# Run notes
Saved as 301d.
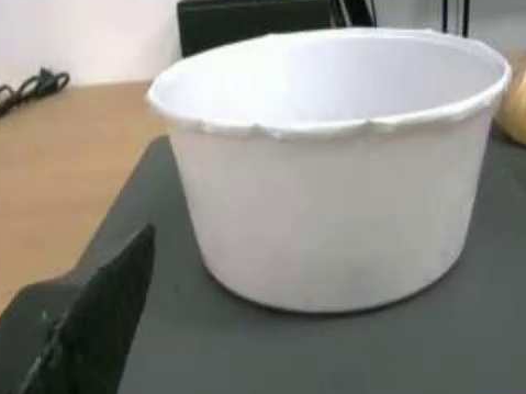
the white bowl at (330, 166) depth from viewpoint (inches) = 10.7
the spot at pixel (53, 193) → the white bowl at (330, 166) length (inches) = 13.4
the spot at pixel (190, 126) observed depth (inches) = 11.4
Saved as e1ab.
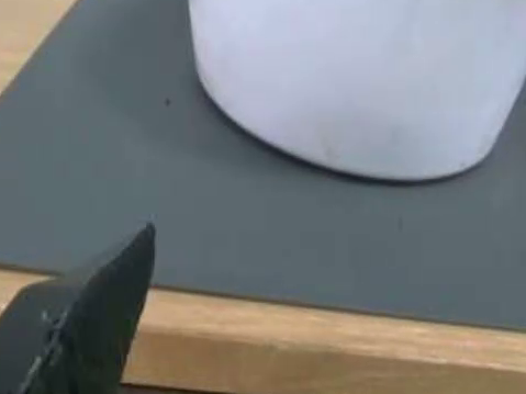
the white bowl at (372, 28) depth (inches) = 9.1
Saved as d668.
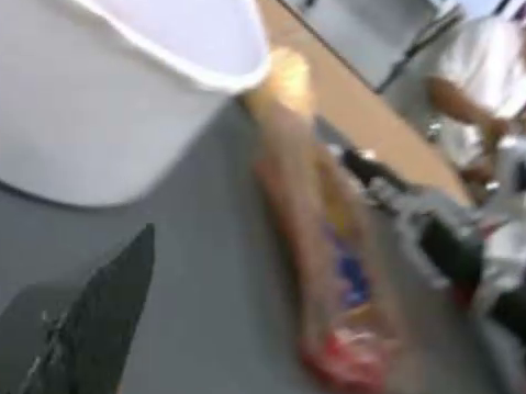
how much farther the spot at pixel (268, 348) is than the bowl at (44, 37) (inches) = 3.9
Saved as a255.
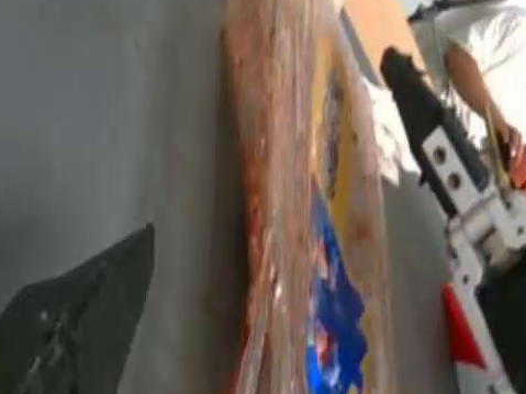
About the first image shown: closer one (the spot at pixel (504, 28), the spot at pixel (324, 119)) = spot at pixel (324, 119)
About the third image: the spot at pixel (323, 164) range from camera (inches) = 17.5
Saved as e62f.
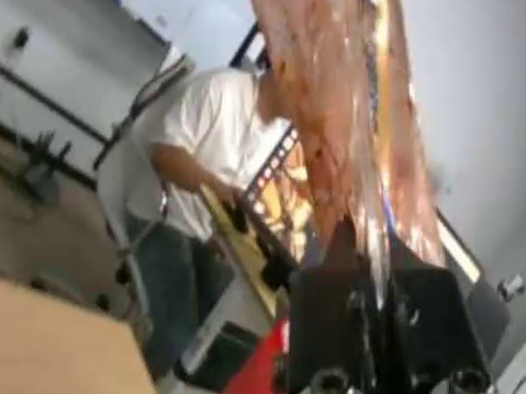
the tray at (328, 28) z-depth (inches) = 5.2
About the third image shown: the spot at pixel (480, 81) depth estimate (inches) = 83.3
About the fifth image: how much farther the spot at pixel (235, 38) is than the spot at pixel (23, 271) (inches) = 40.7
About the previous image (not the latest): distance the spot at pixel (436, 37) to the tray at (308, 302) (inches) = 78.0
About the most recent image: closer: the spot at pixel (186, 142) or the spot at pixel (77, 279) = spot at pixel (186, 142)
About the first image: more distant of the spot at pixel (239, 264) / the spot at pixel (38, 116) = spot at pixel (38, 116)
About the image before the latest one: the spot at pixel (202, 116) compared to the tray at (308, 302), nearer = tray at (308, 302)
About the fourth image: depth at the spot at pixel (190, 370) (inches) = 6.6
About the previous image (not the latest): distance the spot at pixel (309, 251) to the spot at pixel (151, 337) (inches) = 2.0
